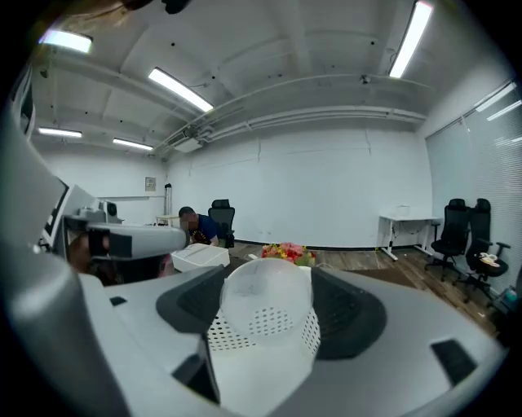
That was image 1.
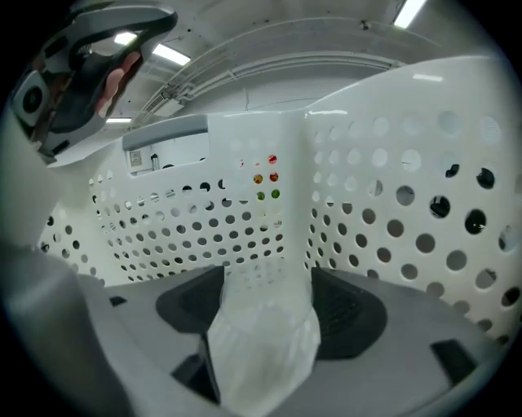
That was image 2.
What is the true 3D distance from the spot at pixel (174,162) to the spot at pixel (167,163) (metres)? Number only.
0.43
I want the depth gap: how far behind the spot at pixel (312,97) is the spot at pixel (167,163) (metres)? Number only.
1.61
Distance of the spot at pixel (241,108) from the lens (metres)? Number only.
2.20
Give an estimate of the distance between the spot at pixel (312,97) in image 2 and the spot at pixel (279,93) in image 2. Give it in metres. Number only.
0.65
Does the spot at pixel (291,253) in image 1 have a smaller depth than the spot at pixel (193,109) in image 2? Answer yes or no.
Yes.
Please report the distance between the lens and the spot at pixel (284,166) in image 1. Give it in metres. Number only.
2.60
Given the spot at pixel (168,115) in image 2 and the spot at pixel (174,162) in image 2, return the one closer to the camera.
spot at pixel (168,115) in image 2
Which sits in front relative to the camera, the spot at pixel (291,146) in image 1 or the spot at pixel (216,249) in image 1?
spot at pixel (216,249) in image 1
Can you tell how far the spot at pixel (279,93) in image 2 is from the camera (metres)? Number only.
1.90
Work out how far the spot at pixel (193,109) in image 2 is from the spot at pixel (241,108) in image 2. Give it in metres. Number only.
1.54
